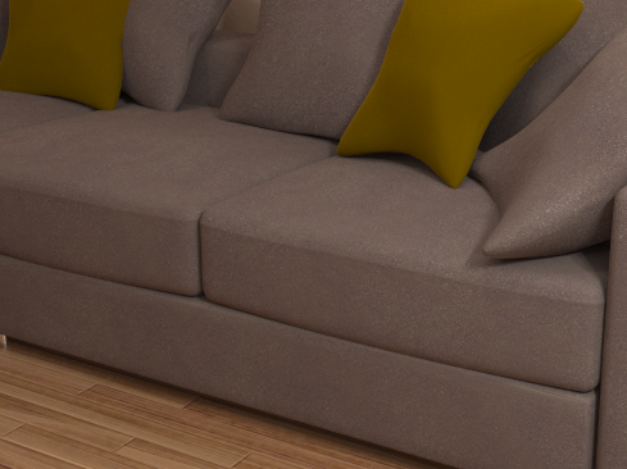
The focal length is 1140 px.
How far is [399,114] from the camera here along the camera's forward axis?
2959mm

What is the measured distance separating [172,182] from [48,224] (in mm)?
371

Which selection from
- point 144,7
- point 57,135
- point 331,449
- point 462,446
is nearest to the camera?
point 462,446

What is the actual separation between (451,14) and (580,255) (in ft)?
2.68

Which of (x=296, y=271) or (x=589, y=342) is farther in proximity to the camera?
(x=296, y=271)

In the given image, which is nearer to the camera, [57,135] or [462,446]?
[462,446]

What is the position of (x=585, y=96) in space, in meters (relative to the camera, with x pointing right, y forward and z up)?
(0.58, 2.41, 0.30)

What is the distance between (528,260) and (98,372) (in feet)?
4.44

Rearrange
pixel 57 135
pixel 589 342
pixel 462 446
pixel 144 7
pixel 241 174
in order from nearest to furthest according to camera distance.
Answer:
pixel 589 342 < pixel 462 446 < pixel 241 174 < pixel 57 135 < pixel 144 7

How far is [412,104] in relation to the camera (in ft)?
9.52

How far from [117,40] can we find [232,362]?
149 cm

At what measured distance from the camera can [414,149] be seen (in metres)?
2.93

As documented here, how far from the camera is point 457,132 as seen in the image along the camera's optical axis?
281 centimetres

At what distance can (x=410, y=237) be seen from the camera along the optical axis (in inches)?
99.7

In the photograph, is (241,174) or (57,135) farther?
(57,135)

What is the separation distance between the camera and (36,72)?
390 centimetres

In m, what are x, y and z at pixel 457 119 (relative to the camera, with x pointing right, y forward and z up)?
(0.36, 2.81, 0.29)

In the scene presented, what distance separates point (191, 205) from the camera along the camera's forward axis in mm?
2809

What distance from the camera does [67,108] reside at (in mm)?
3839

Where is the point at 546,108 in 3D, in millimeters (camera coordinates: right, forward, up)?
(551, 2652, 298)

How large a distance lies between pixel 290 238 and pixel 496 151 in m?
0.57

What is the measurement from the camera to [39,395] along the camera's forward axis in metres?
3.06

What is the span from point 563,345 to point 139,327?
1.17m
